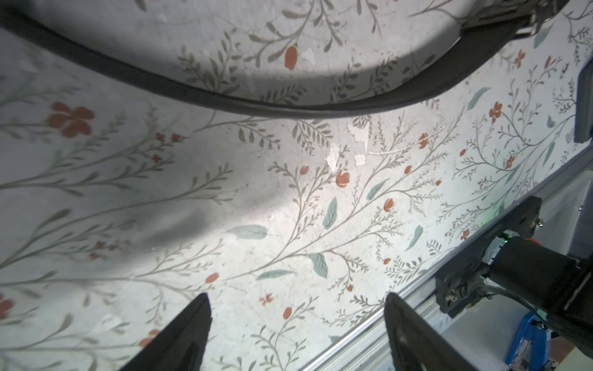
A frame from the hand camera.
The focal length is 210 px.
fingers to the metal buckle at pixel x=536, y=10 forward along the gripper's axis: 9.3 cm
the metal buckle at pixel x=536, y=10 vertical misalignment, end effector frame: 11.9 cm up
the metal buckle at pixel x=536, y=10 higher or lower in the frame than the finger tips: higher
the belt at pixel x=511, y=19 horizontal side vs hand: right
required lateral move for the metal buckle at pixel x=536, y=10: right
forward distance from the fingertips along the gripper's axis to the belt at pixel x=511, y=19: 9.6 cm
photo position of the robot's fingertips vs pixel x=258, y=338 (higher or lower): higher
